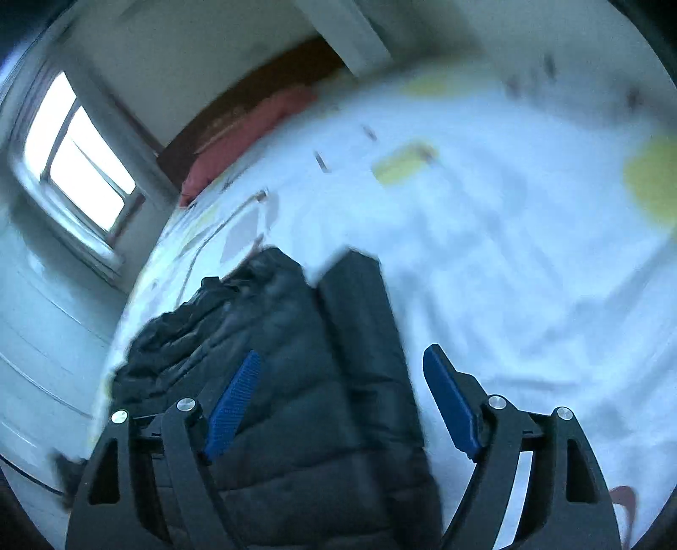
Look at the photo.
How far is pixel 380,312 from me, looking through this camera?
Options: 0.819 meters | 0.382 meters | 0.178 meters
0.178 meters
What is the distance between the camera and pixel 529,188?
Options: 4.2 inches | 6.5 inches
6.5 inches
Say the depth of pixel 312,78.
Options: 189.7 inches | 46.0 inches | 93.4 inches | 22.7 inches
46.0 inches
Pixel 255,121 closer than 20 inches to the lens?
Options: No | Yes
No
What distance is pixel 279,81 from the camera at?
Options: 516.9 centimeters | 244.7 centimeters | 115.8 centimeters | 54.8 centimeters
115.8 centimeters
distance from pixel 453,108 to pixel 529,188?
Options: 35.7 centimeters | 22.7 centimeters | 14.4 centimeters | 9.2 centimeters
22.7 centimeters
